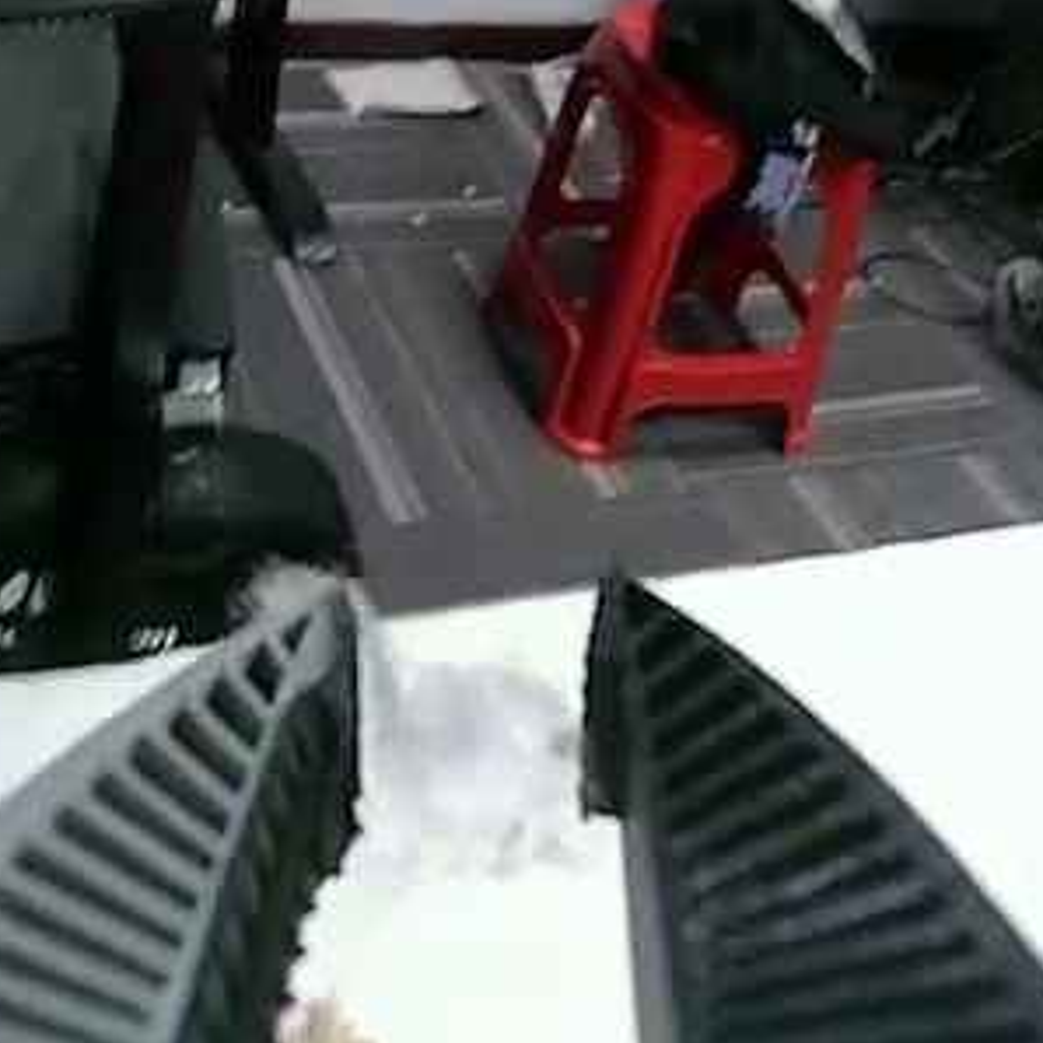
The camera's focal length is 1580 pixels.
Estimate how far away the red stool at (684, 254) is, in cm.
180.8
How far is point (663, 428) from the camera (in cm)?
182.4
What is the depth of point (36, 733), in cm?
46.9
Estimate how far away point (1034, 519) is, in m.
1.814
